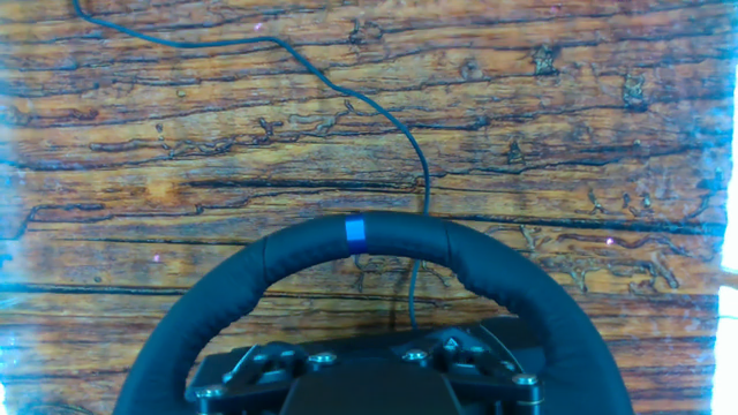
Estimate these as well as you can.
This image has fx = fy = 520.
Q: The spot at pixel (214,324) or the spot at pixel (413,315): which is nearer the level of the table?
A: spot at pixel (413,315)
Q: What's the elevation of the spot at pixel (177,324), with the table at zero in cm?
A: 12.9
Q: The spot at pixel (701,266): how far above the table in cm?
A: 0.0
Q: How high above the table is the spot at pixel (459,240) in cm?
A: 10.3
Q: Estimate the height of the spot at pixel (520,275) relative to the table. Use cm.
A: 12.4
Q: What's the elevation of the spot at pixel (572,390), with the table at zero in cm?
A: 17.0
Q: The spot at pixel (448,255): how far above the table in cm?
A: 10.0
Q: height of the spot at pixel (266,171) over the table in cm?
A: 0.0
